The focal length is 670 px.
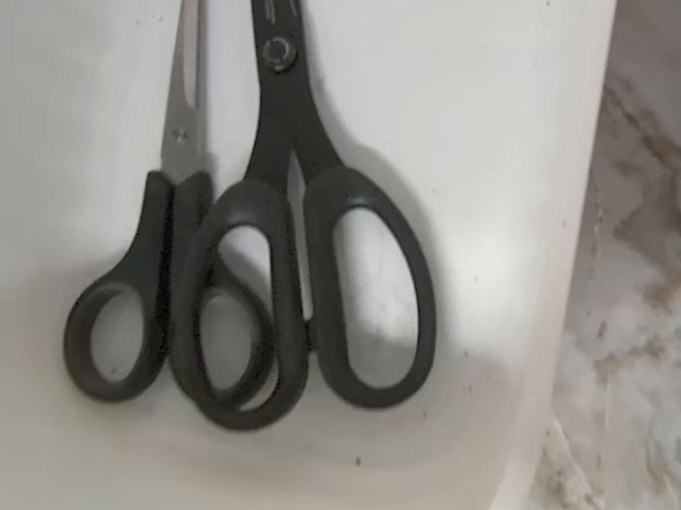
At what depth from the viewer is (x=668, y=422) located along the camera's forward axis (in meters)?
0.175

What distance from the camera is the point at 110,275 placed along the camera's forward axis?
22.5 cm

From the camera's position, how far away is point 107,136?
0.788ft

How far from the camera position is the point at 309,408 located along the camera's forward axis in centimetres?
21.0

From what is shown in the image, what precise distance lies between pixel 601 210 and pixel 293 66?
100 millimetres

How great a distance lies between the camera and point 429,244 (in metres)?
0.201

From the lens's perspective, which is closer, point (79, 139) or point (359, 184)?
point (359, 184)

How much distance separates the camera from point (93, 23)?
233 mm

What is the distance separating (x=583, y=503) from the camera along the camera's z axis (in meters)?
0.181

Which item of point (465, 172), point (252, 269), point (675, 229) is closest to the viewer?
point (675, 229)

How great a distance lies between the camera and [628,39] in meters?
0.185

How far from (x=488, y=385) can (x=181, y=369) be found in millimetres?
89

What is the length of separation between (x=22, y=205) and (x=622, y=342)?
0.178 m

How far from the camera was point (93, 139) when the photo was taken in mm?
240

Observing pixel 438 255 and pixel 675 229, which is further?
pixel 438 255

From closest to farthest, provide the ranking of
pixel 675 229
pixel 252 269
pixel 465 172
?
1. pixel 675 229
2. pixel 465 172
3. pixel 252 269

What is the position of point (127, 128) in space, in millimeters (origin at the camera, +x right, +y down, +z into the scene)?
(-66, -38, 238)

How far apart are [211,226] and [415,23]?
8.4 centimetres

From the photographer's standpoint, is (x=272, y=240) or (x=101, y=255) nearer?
(x=272, y=240)

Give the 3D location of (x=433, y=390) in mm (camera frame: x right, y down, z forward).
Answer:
(28, 37, 197)

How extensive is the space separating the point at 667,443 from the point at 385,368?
0.084m

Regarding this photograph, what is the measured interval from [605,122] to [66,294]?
17.5 centimetres

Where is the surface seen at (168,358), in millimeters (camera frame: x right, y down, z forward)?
(-49, 29, 221)
